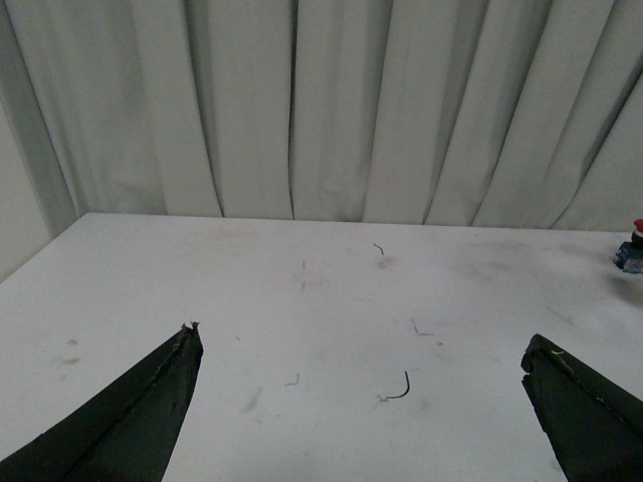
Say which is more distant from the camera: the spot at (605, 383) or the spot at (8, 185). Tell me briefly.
That would be the spot at (8, 185).

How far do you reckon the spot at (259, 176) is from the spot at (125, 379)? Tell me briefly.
Around 59.1 cm, point to point.

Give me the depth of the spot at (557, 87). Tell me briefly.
The depth is 53.7 cm.

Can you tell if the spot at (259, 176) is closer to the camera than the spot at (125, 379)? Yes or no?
no

